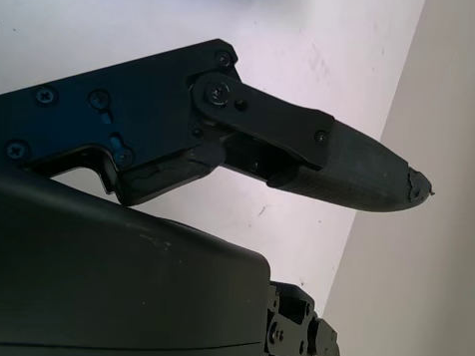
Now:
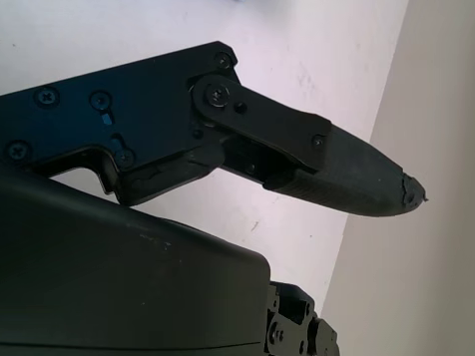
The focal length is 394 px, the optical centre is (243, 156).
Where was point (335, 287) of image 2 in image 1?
[344, 273]
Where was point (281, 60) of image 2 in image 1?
[294, 44]
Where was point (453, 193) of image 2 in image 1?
[468, 183]
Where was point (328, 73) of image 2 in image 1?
[343, 57]
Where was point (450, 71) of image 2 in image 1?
[472, 55]
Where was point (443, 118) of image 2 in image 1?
[462, 104]
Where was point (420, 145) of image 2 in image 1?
[436, 132]
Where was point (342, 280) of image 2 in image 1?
[351, 267]
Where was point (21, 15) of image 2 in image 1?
[22, 0]
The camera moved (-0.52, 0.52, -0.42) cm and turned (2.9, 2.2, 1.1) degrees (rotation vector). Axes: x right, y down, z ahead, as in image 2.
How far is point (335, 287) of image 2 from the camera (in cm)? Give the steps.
Same point in image 1: (344, 273)
Lens distortion: small
Without the rotation = (344, 273) rotated by (-2.9, -2.2, -1.1) degrees = (332, 292)
Shift in y = 292 - 287 = 5 px, too small to triangulate
Estimated depth ≈ 50.7 cm
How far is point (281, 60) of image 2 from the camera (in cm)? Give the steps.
Same point in image 1: (294, 44)
Lens distortion: small
Without the rotation = (294, 44) rotated by (-2.9, -2.2, -1.1) degrees = (276, 65)
Shift in x = 276 - 281 = -5 px, too small to triangulate
Estimated depth ≈ 34.1 cm
